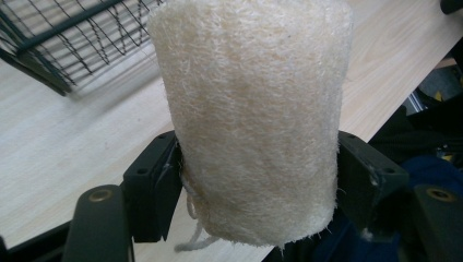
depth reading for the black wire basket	16.5 cm.
